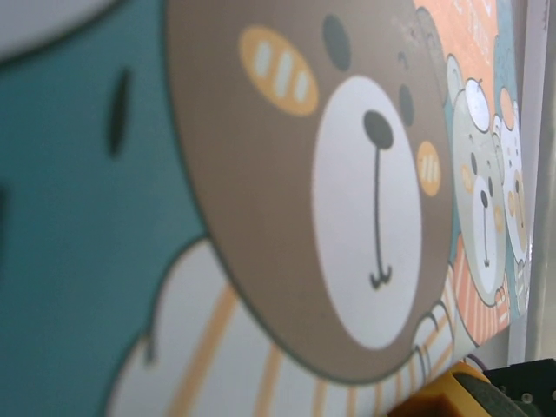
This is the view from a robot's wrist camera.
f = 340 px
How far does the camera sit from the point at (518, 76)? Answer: In this image, the depth of the point at (518, 76) is roughly 0.561m.
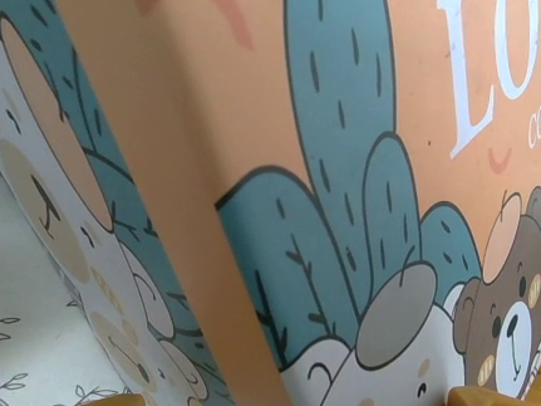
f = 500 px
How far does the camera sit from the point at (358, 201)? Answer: In this image, the depth of the point at (358, 201) is roughly 0.061m.
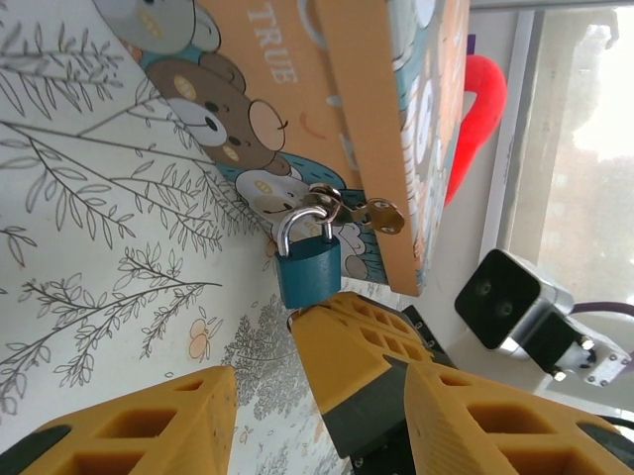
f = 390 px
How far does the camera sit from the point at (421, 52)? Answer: In this image, the depth of the point at (421, 52) is roughly 0.090m.
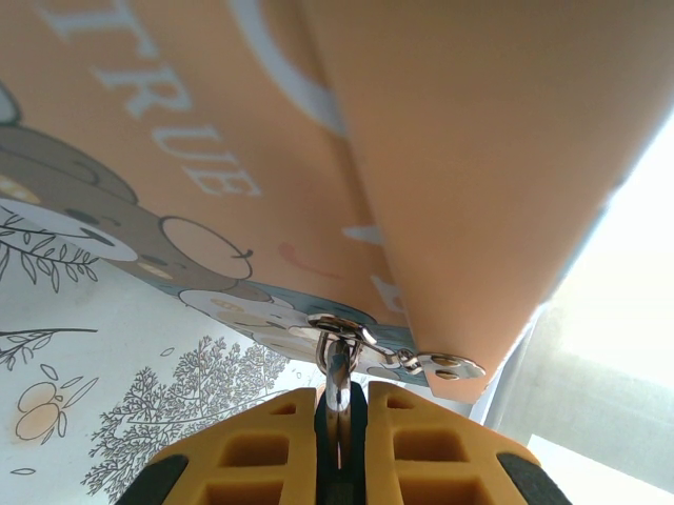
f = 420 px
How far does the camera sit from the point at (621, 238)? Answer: In this image, the depth of the point at (621, 238) is roughly 0.655m.
